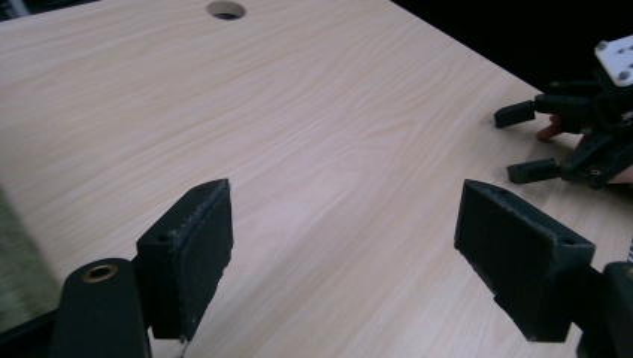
The spot at pixel (527, 111) sits 14.1 inches from the camera.
Measured from the camera, the spot at pixel (287, 81) is 14.2 inches away.
Between the spot at pixel (259, 293) and the spot at pixel (462, 269), the nearer to the camera turns out to be the spot at pixel (259, 293).
